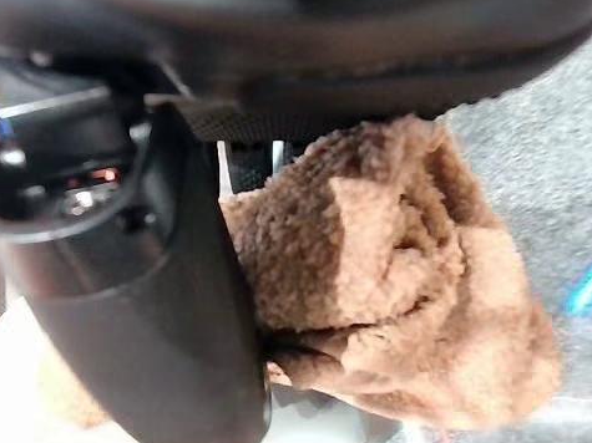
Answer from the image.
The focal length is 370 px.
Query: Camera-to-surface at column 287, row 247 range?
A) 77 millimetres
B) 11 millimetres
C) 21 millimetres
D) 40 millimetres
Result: A) 77 millimetres
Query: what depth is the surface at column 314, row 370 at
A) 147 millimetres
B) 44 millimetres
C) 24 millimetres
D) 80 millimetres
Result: D) 80 millimetres
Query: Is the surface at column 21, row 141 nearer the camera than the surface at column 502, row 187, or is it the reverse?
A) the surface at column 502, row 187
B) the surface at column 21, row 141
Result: B) the surface at column 21, row 141
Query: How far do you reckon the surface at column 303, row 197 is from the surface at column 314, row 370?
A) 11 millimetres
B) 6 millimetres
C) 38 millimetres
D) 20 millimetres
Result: C) 38 millimetres
